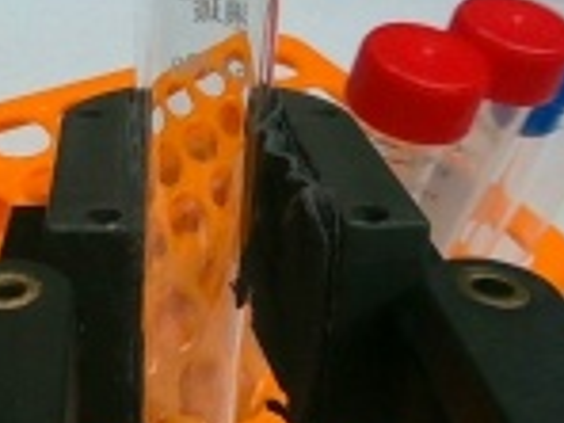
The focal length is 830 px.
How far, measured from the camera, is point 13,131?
9.42 inches

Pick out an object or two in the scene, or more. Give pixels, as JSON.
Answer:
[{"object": "clear uncapped glass test tube", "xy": [211, 20]}]

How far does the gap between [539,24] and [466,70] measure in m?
0.024

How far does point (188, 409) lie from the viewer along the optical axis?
0.095 m

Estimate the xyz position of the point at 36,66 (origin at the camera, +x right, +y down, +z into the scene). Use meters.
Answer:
(-0.099, -0.058, 0.319)

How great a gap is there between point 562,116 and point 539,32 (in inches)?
1.24

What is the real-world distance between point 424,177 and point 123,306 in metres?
0.080

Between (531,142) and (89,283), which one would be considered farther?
(531,142)

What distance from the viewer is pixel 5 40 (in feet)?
1.074

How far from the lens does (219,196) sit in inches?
3.33

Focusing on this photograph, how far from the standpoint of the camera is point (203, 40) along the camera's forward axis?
0.076 metres

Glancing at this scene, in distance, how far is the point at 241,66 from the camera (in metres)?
0.078

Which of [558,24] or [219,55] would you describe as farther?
[558,24]

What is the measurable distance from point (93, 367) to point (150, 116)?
0.025m

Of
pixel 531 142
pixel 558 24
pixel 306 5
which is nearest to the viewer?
pixel 558 24

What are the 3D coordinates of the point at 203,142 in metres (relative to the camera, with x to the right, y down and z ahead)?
(-0.008, -0.007, 0.081)

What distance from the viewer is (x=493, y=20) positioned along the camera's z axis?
0.148 meters

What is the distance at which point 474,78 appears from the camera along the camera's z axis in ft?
0.440
